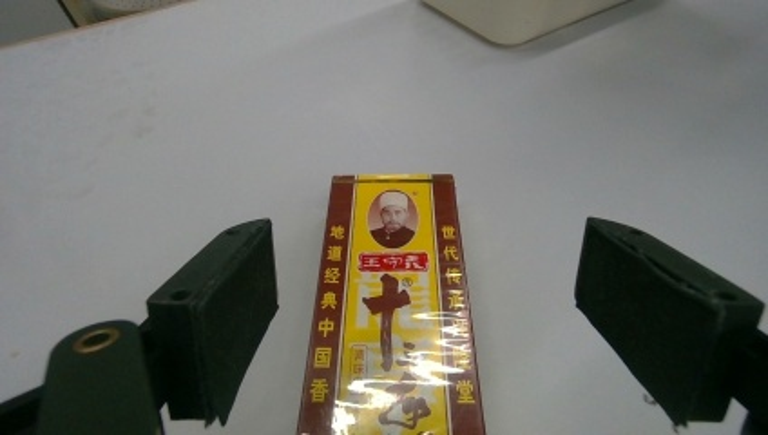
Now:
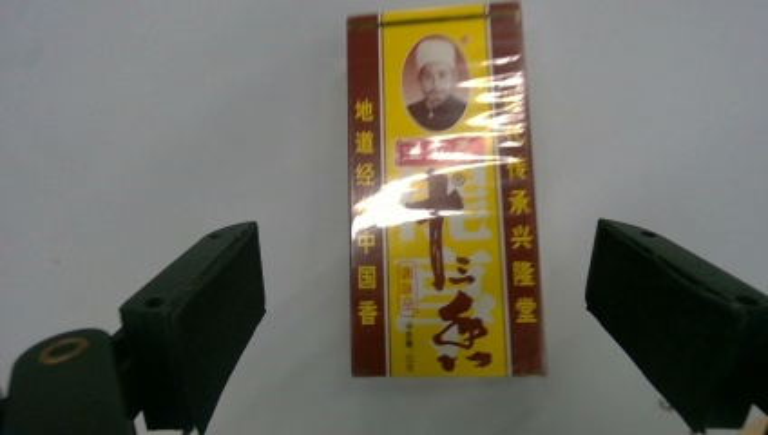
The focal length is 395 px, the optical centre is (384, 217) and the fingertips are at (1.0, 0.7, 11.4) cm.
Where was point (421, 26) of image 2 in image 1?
[384, 184]
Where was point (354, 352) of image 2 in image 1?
[299, 430]
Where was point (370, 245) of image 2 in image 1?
[329, 330]
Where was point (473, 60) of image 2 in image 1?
[420, 205]
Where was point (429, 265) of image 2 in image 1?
[379, 349]
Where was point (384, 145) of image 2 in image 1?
[350, 256]
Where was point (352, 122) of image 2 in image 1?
[327, 238]
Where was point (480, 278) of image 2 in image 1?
[424, 361]
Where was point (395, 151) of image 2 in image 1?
[358, 260]
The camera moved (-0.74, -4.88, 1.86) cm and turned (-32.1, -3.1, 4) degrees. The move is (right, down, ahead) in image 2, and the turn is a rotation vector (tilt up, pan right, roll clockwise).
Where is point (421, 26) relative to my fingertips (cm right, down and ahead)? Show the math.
In image 1: (384, 184)
Lens distortion: small
Corrected for the turn = (384, 184) rotated by (32.1, 3.1, -4) degrees = (397, -80)
Shift in y = -80 - 26 = -106 px
Pixels from centre = -80 - 217 = -297 px
Depth = (focal length · move down - pixels from centre · move ahead) / shift = (395 · (-4.88) - (-297) · 1.86) / (-106) = (-1927.6 - (-552.42)) / (-106) = -1375.18 / (-106) = 13.0 cm
Right of the camera = (x - centre x) · depth / focal length = (421 - 384) · 13.0 / 395 = 1.2 cm
Down from the camera = (y - centre y) · depth / focal length = (26 - 217) · 13.0 / 395 = -6.3 cm
Offset = (right, down, depth) - fingertips = (1.2, -6.3, 13.0) - (1.0, 0.7, 11.4) = (0.2, -7.0, 1.6) cm
Between the fingers? no
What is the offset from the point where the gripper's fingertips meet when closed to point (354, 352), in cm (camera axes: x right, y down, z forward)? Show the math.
In image 1: (299, 430)
Lens distortion: small
Corrected for the turn = (299, 430) rotated by (32.1, 3.1, -4) degrees = (336, 194)
Shift in y = 194 - 352 = -158 px
Pixels from centre = 194 - 217 = -23 px
Depth = (focal length · move down - pixels from centre · move ahead) / shift = (395 · (-4.88) - (-23) · 1.86) / (-158) = (-1927.6 - (-42.78)) / (-158) = -1884.82 / (-158) = 11.9 cm
Right of the camera = (x - centre x) · depth / focal length = (354 - 384) · 11.9 / 395 = -0.9 cm
Down from the camera = (y - centre y) · depth / focal length = (352 - 217) · 11.9 / 395 = 4.1 cm
Offset = (right, down, depth) - fingertips = (-0.9, 4.1, 11.9) - (1.0, 0.7, 11.4) = (-1.9, 3.4, 0.5) cm
Between the fingers? no
